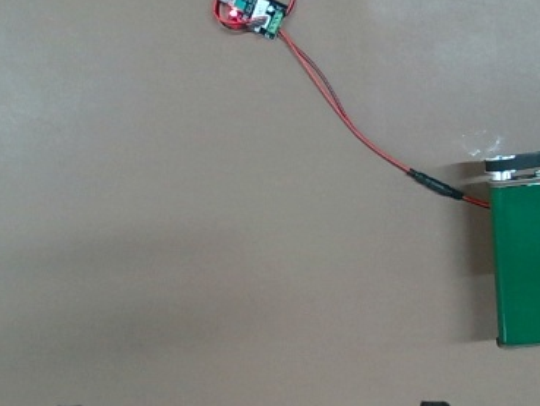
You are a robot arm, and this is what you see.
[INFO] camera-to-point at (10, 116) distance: 58.8 cm.
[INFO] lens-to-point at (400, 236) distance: 57.9 cm.
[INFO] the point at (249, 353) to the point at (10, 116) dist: 34.9 cm.
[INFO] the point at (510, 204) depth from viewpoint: 50.0 cm.
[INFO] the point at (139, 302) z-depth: 60.9 cm.
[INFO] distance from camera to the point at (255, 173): 58.0 cm.
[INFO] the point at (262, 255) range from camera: 59.2 cm.
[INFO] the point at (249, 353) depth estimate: 60.9 cm.
